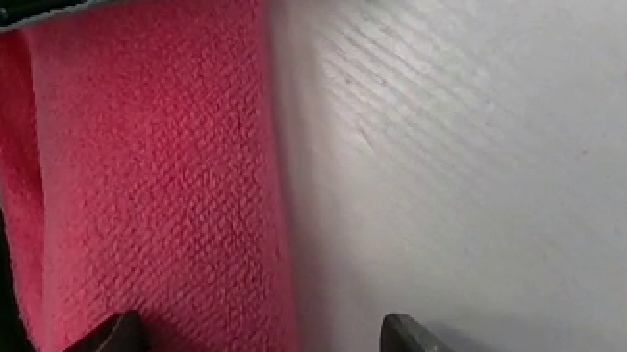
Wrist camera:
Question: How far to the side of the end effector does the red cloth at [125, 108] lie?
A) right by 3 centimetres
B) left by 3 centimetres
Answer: B)

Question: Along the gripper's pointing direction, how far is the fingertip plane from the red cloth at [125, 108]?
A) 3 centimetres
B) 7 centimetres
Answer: A)

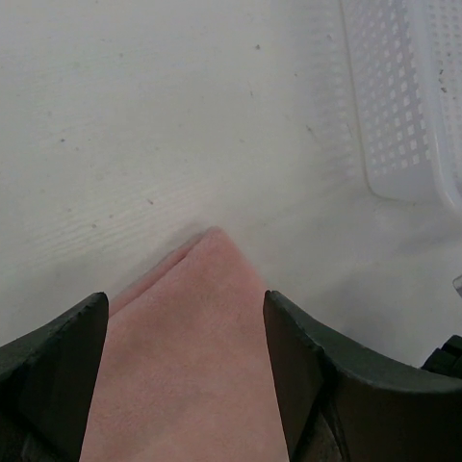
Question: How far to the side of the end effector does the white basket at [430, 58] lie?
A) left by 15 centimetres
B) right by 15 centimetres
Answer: B)

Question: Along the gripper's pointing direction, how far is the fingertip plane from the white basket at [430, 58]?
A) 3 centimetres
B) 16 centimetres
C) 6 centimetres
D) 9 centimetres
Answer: B)

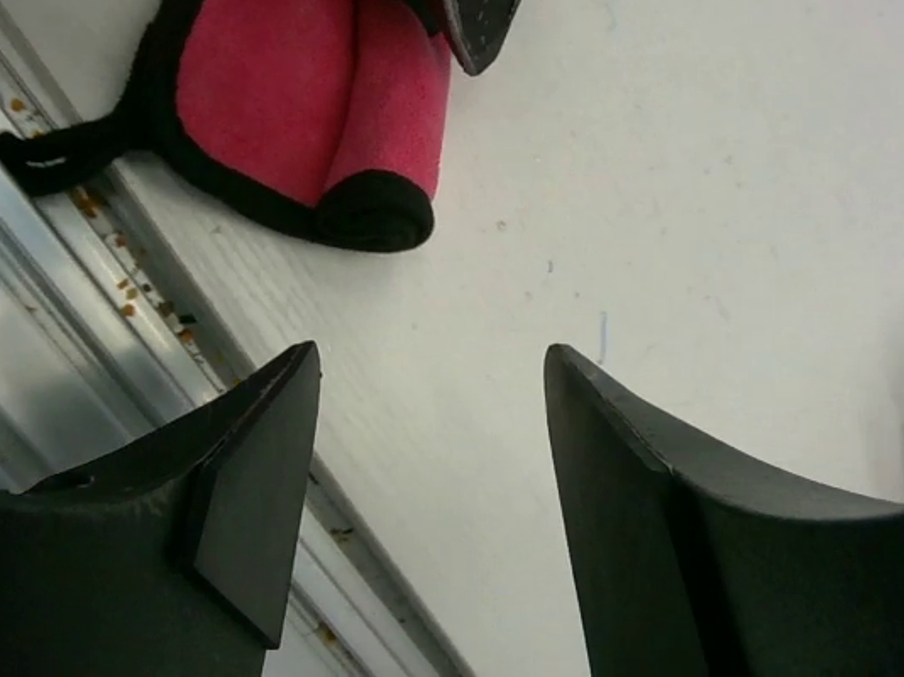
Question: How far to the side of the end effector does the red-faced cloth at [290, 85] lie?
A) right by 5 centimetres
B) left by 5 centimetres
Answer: B)

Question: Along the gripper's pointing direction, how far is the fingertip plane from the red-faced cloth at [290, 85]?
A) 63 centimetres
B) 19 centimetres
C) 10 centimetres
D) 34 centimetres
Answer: C)

